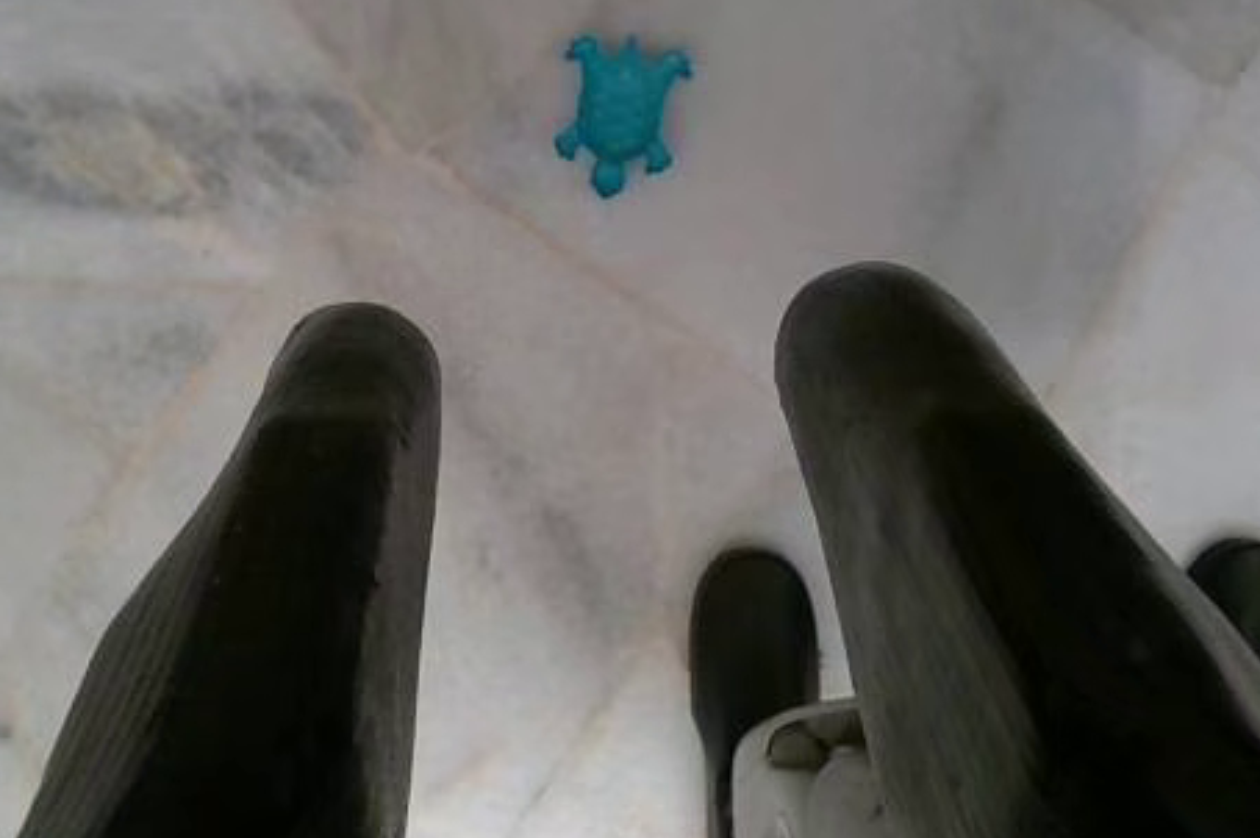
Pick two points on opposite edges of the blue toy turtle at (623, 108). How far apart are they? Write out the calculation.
Physical span ≈ 9.2 cm
Endpoints: (614, 196), (631, 36)
Span in the image = √((631 − 614)² + (196 − 36)²) = 161 px
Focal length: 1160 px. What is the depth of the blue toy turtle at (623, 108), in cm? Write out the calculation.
Depth = focal length × physical span ÷ span in the image = 1160 × 9.2 ÷ 161 = 66.3 cm
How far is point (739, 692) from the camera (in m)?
0.60
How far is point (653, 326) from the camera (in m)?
0.65
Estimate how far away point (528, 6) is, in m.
0.67
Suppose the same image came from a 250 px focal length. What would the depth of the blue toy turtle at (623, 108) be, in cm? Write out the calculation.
Depth = focal length × physical span ÷ span in the image = 250 × 9.2 ÷ 161 = 14.3 cm
